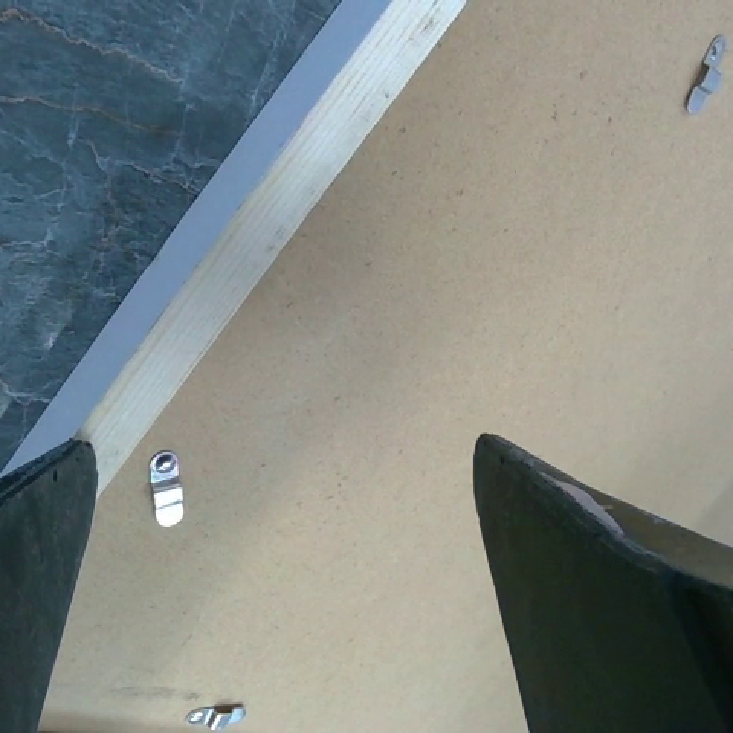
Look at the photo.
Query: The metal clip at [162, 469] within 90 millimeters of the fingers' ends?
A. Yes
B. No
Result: A
